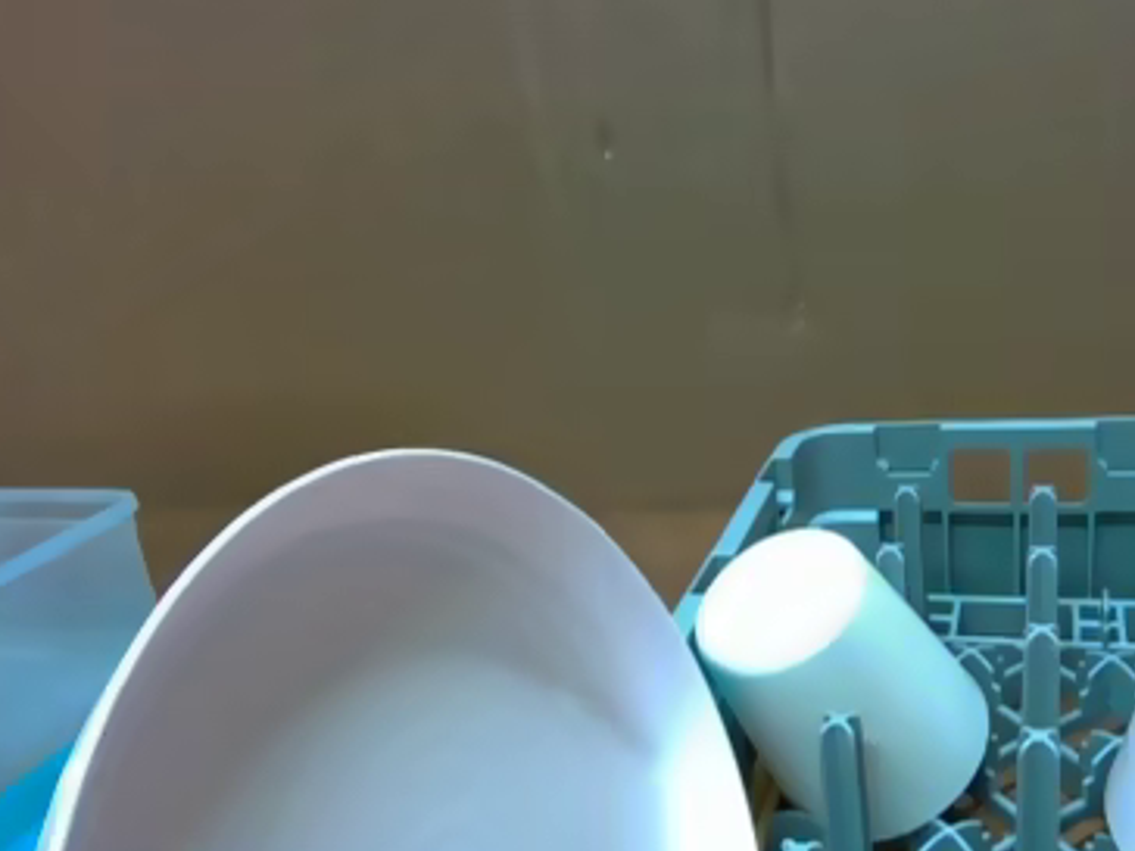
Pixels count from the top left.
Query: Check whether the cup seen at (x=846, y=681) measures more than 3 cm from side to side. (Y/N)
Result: Y
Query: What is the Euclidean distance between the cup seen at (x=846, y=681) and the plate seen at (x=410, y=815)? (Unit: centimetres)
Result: The distance is about 13.4 cm.
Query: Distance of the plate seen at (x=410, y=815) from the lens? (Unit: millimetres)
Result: Close to 204 mm.
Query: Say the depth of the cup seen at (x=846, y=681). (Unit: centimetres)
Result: Somewhere near 29.1 cm.
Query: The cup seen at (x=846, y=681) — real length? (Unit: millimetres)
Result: I'd put the cup seen at (x=846, y=681) at 101 mm.
